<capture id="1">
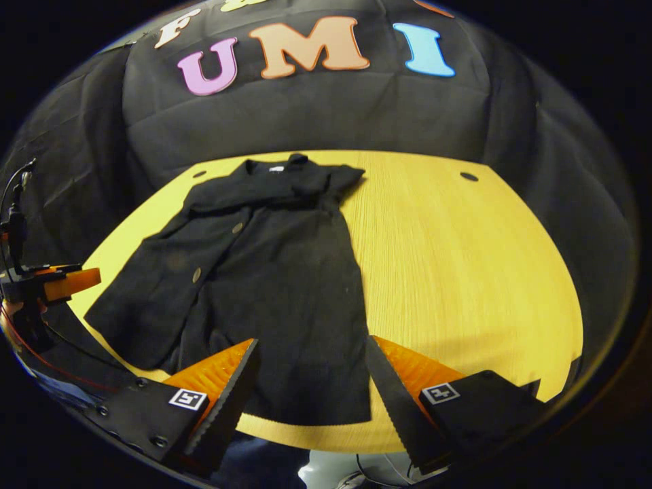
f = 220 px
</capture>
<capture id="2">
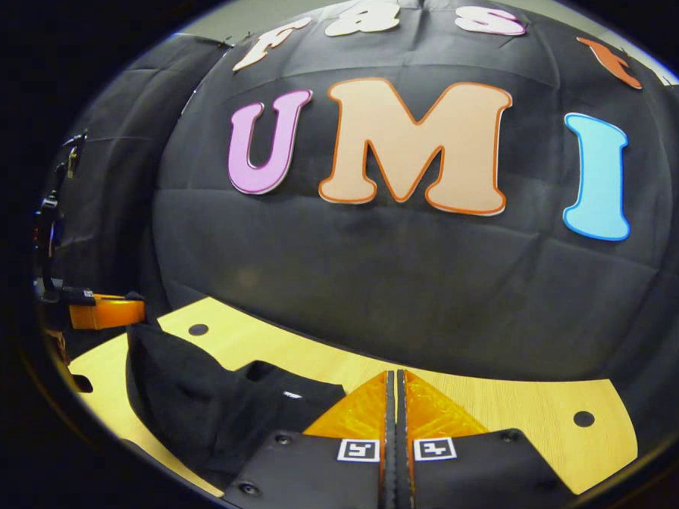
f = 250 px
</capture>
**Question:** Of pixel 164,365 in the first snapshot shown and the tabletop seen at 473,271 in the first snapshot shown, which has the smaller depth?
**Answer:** pixel 164,365 in the first snapshot shown

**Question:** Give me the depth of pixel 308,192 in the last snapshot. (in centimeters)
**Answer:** 54.7

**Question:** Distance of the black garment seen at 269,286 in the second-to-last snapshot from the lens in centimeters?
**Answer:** 25.0

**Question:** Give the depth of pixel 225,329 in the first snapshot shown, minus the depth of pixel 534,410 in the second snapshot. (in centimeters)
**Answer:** -3.8

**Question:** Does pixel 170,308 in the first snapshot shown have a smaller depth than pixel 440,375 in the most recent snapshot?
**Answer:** Yes.

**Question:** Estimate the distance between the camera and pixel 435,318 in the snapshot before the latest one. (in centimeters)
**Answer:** 21.0

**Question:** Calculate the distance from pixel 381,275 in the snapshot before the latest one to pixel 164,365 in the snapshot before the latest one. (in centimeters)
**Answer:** 28.2

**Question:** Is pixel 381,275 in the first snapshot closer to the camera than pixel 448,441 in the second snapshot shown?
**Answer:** No.

